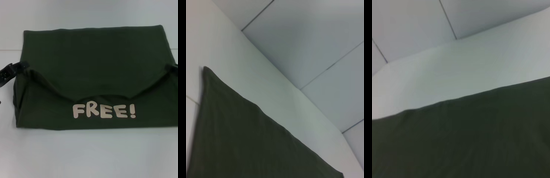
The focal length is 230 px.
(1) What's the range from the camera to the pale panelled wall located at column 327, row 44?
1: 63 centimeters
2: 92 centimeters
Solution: 2
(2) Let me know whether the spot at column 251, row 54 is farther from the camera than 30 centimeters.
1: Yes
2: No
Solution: 1
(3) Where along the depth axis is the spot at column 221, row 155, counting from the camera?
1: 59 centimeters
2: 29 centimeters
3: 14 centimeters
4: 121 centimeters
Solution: 2
